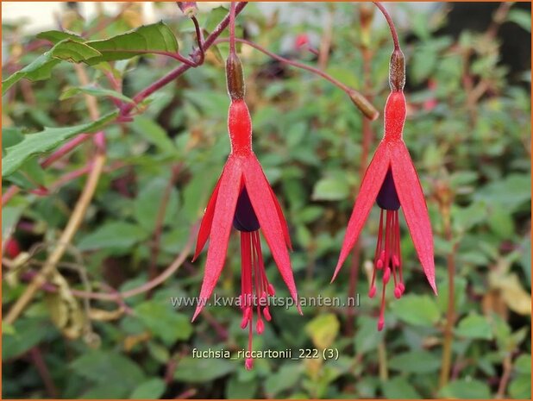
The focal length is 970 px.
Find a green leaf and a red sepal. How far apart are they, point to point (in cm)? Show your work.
Green leaf: at (95, 51), depth: about 14.1 cm
Red sepal: at (220, 228), depth: about 13.7 cm
Gap across the image: about 3.1 cm
Depth gap = 14.1 - 13.7 = 0.4 cm
Straight-line distance = sqrt(gap across the image^2 + depth gap^2) = sqrt(3.1^2 + 0.4^2) = 3.1 cm
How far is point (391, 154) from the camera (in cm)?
14.5
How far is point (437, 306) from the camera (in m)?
0.208
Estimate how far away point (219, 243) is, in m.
0.136
